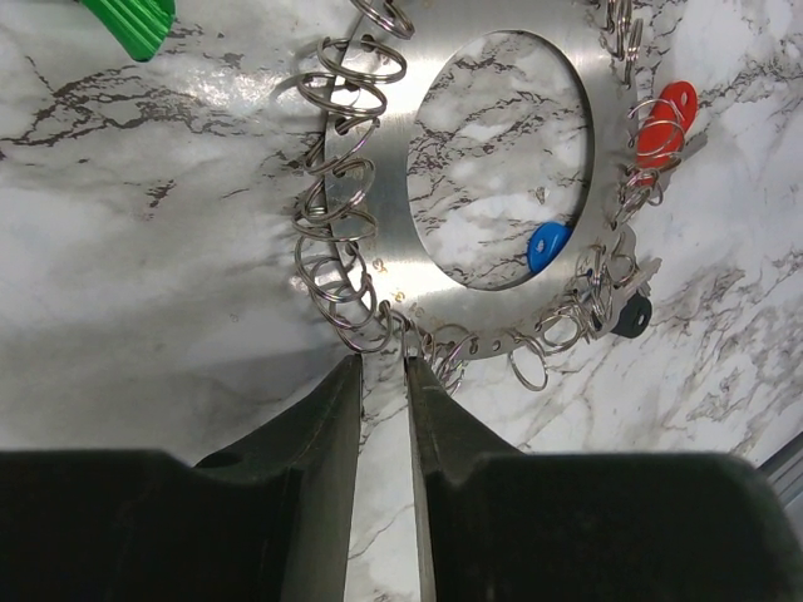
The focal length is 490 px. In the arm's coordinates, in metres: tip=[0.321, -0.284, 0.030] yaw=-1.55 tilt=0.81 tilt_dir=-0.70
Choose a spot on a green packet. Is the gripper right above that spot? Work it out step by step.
Green packet: pixel (141, 24)
Where the gripper would land: (359, 353)
Error right in the image ≈ -0.054 m
Error up in the image ≈ 0.086 m
Image right, in the arm's axes = (cos(yaw), sin(yaw)) = (cos(-1.55), sin(-1.55)) = (0.021, -1.000)
Image up, in the arm's axes = (-sin(yaw), cos(yaw)) = (1.000, 0.021)
Move = error right × image right + error up × image up = -0.054 × (0.021, -1.000) + 0.086 × (1.000, 0.021) = (0.085, 0.056) m
Goal = tip + move = (0.321, -0.284) + (0.085, 0.056) = (0.406, -0.228) m
Distance to move = √(0.085² + 0.056²) = 0.102 m
Lined up (within 0.02 m)? 0.102 ≥ 0.02, so no
